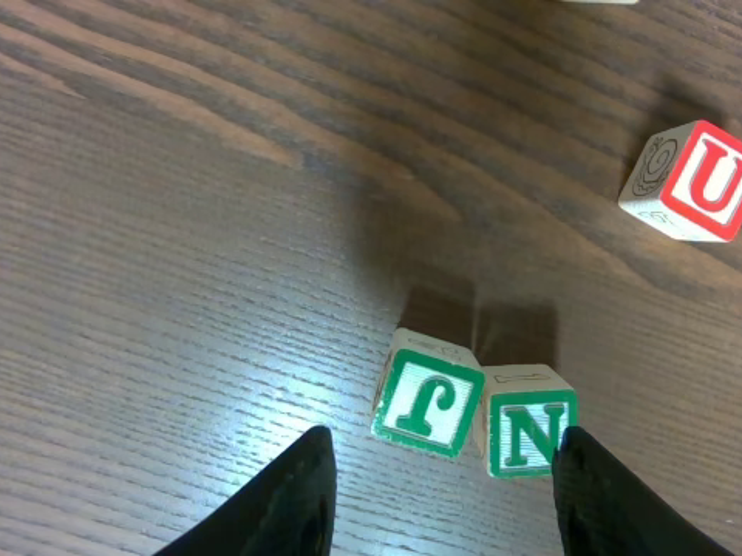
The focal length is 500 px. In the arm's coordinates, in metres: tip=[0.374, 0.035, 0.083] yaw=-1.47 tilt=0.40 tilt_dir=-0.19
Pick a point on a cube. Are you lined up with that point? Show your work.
Cube: at (432, 380)
Spot straight below the gripper: (413, 372)
Offset right in the picture ≈ 0.006 m
Offset up in the picture ≈ -0.003 m
Picture right, in the arm's axes = (cos(yaw), sin(yaw)) = (cos(-1.47), sin(-1.47)) = (0.101, -0.995)
Picture up, in the arm's axes = (-sin(yaw), cos(yaw)) = (0.995, 0.101)
Move = offset right · picture right + offset up · picture up = 0.006 · (0.101, -0.995) + (-0.003) · (0.995, 0.101) = (-0.002, -0.006) m
Target = tip + move = (0.374, 0.035) + (-0.002, -0.006) = (0.372, 0.029) m
Length of the move = √((-0.002)² + (-0.006)²) = 0.006 m
Lined up (within 0.02 m)? 0.006 < 0.02, so yes
